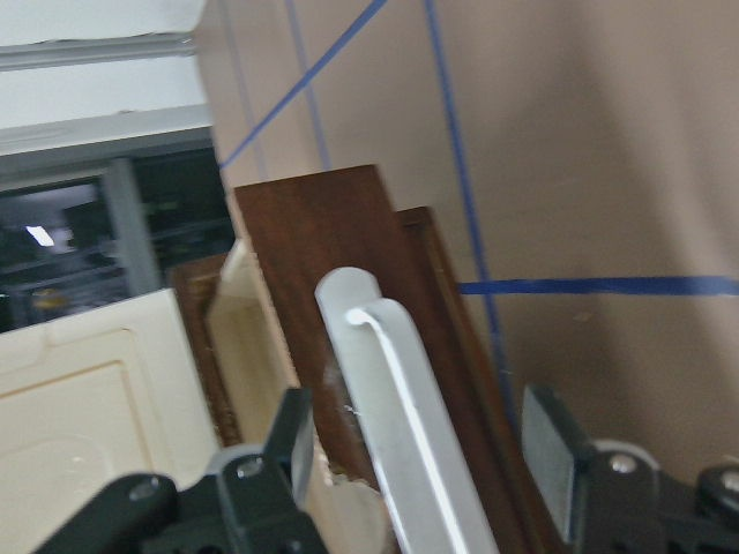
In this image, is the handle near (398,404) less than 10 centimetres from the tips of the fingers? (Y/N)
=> Y.
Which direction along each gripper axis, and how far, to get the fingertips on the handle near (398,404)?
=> 0.5 centimetres to the left, 2.5 centimetres down, 5.4 centimetres forward.
